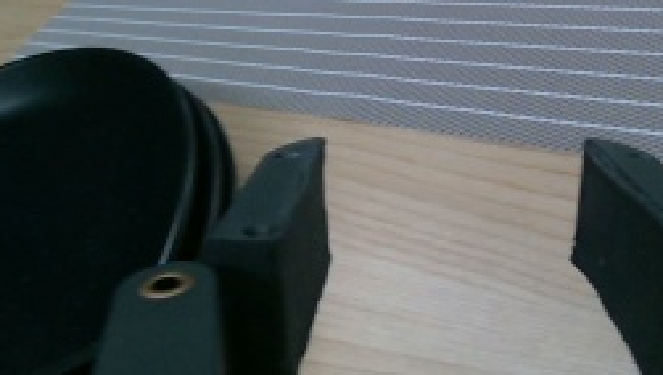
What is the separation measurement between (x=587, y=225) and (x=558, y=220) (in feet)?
0.291

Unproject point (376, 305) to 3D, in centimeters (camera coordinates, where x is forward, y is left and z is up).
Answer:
(18.6, -1.5, -3.7)

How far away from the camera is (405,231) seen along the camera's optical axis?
0.198m

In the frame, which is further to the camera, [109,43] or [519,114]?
[109,43]

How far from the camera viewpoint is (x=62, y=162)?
252 mm

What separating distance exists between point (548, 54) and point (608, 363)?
0.123 m

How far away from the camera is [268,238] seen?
2.89 inches

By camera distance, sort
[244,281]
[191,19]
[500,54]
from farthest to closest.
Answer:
[191,19] → [500,54] → [244,281]

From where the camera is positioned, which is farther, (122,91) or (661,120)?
(122,91)

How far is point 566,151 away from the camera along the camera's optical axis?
18.9 cm

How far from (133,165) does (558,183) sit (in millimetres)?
158

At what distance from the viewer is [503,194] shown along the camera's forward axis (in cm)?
19.0

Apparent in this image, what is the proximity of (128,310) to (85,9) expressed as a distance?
38.6cm

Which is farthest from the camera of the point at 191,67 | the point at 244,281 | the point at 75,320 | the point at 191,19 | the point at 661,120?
the point at 191,19

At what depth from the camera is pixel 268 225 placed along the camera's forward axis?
7.6 cm

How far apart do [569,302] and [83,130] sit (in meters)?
0.205

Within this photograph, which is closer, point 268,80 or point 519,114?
point 519,114

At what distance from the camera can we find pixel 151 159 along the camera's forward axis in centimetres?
22.5

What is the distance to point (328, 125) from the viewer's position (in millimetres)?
243

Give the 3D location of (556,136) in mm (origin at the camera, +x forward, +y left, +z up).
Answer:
(194, -80, 18)

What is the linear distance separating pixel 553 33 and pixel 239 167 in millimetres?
143

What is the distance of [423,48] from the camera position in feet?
0.813

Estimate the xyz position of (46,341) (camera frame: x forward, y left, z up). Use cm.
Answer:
(20.6, 9.2, -5.0)
